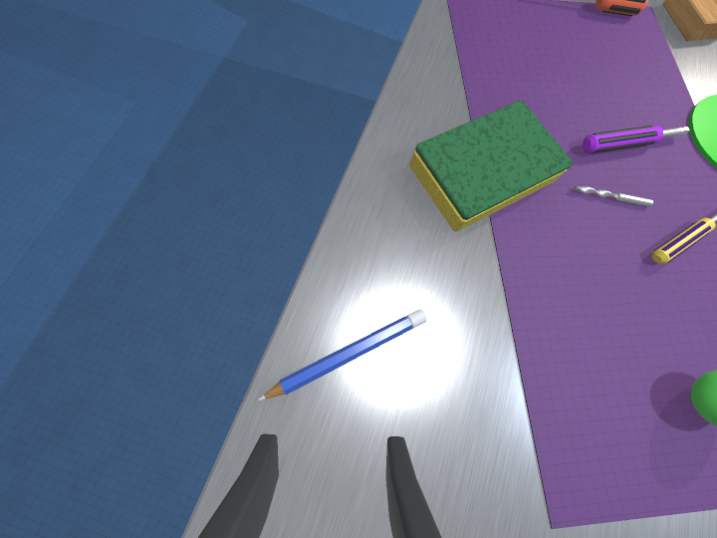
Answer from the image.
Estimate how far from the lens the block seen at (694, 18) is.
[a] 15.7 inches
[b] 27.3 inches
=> a
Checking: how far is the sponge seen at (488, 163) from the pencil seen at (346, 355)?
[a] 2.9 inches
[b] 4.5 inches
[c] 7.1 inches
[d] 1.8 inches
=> c
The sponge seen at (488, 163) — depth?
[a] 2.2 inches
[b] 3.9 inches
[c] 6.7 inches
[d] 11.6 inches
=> d
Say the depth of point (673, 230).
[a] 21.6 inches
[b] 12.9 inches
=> b
